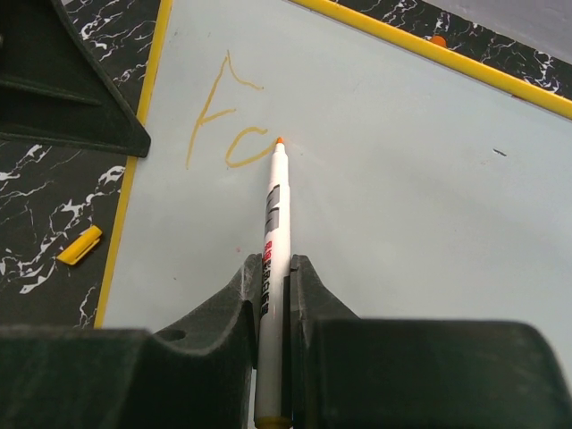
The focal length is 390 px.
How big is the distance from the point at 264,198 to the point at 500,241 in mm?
111

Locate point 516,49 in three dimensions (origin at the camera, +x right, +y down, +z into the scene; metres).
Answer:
(0.330, -0.236, 0.541)

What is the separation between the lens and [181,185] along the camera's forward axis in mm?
221

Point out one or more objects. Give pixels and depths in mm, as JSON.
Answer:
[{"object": "whiteboard", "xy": [473, 232], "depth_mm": 162}]

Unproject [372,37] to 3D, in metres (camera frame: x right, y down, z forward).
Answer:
(0.036, -0.073, 0.159)

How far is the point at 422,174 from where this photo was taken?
0.165 meters

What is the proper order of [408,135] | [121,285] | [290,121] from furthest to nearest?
[121,285], [290,121], [408,135]

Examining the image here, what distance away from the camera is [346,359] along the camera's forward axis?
0.105 feet

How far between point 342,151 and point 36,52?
13.9cm

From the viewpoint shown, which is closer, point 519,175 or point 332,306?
point 332,306

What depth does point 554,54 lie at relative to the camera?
54.4cm

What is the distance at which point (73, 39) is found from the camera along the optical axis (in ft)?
0.560

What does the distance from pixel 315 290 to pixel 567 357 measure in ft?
0.439

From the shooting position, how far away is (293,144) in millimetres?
187

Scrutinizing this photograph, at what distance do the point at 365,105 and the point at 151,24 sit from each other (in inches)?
18.04

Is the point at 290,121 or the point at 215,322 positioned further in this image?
the point at 290,121

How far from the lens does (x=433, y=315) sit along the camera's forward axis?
179 mm

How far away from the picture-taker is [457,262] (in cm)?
16.8
